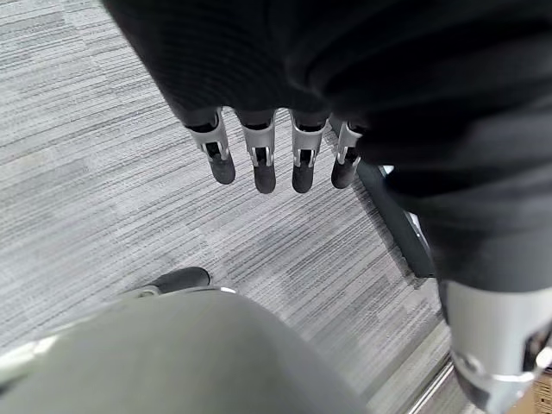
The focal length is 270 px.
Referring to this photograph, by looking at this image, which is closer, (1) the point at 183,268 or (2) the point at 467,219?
(2) the point at 467,219

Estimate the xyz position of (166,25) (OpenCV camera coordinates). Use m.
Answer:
(-0.026, -0.044, 0.061)

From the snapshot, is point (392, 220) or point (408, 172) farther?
point (392, 220)

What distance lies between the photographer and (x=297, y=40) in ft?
0.188

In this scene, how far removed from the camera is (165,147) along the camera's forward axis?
1.749ft

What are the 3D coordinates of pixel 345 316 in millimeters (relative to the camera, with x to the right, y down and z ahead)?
(141, 208, 601)

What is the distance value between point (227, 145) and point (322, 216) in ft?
1.601

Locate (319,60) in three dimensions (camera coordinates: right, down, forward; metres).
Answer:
(0.008, -0.035, 0.058)

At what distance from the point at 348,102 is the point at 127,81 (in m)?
0.622

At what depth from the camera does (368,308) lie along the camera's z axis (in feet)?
2.044

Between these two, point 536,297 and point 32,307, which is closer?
point 536,297

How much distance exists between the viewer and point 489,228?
0.196 ft

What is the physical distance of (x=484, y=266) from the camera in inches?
2.60

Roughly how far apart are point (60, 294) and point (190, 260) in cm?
21.0

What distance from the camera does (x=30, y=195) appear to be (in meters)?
0.459

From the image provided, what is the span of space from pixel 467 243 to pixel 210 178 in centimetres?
53.2

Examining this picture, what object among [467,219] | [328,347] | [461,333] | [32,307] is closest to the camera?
[467,219]

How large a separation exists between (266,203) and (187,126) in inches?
18.39

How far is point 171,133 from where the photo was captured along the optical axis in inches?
21.26

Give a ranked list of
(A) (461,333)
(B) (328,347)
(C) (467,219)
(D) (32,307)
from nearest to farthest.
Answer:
(C) (467,219)
(A) (461,333)
(D) (32,307)
(B) (328,347)

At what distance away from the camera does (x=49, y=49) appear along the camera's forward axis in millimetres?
500

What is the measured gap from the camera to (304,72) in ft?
0.207
